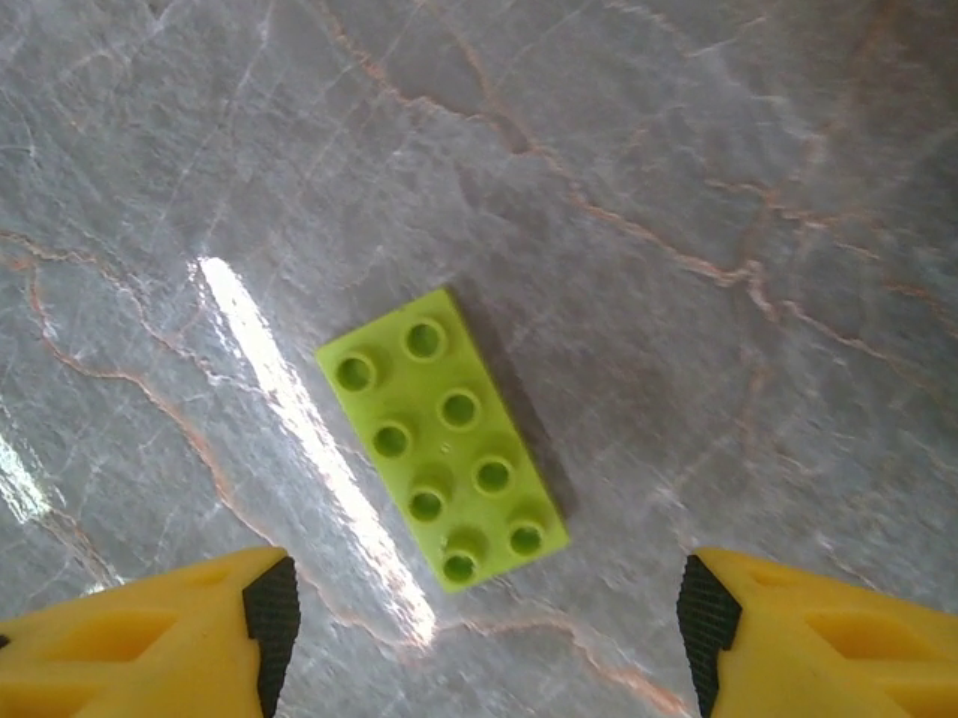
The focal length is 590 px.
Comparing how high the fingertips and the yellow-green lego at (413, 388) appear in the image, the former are lower.
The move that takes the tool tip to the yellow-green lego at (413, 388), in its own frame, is 15 millimetres to the left, 12 millimetres up and 40 millimetres forward.
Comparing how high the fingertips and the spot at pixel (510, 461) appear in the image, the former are lower.
